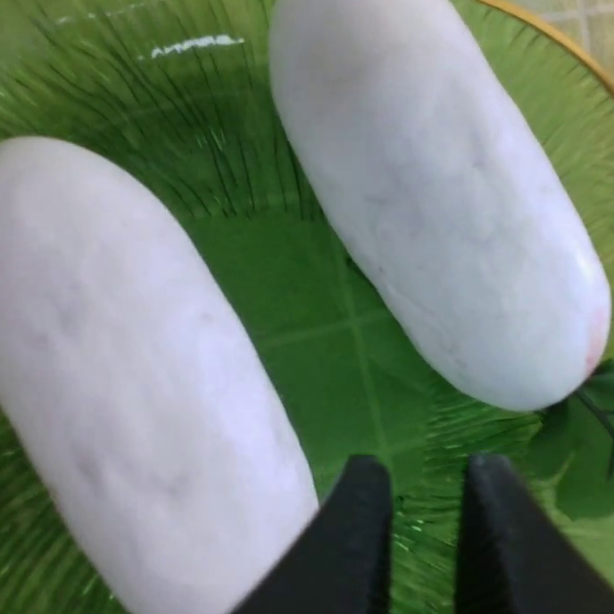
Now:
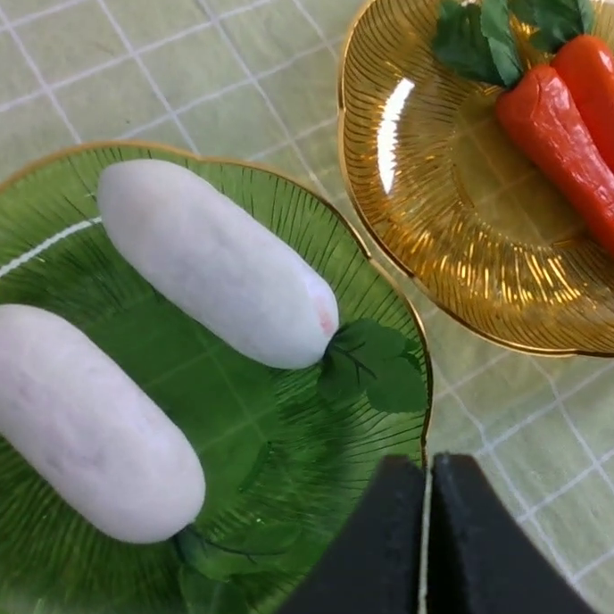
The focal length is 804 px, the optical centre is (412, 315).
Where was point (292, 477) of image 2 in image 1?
[417, 561]
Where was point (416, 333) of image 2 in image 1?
out of view
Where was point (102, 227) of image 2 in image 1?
[257, 55]
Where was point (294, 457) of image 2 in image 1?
[429, 530]
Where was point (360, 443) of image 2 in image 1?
hidden
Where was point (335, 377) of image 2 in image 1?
[562, 442]
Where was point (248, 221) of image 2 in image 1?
[525, 138]
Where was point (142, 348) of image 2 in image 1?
[252, 282]
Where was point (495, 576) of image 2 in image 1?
on the gripper
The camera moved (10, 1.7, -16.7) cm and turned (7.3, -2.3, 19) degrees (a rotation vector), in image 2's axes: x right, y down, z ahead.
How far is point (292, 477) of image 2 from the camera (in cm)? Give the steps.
Same point in image 1: (417, 561)
Lens distortion: small
With the camera's turn undone = (417, 561) rotated by (-7.3, 2.3, -19) degrees = (551, 656)
Disparity in x = 551 - 292 = 259 px
Pixels from centre = 551 - 412 = 139 px
Depth = (focal length * move right - pixels from centre * move ahead) / disparity = (804 * 10 - 139 * (-16.7)) / 259 = (8040 - (-2321.3)) / 259 = 10361.3 / 259 = 40.0 cm
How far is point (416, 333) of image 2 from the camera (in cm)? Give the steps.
Same point in image 1: out of view, so can't triangulate
Depth by eye ≈ 38.6 cm
